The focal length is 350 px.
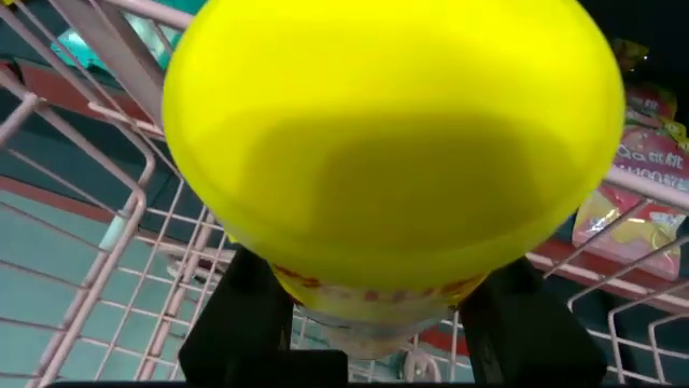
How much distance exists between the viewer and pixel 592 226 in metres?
0.377

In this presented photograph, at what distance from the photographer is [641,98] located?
455mm

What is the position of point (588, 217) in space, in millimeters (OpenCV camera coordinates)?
(263, 16, 381)

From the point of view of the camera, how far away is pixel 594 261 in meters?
0.374

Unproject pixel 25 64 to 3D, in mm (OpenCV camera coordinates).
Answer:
(-396, -171, 434)

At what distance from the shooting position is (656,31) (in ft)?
1.422

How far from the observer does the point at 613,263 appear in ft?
1.214

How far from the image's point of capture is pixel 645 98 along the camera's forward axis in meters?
0.456

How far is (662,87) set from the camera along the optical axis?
0.477m

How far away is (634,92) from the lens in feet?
1.520

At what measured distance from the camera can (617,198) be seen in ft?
1.242
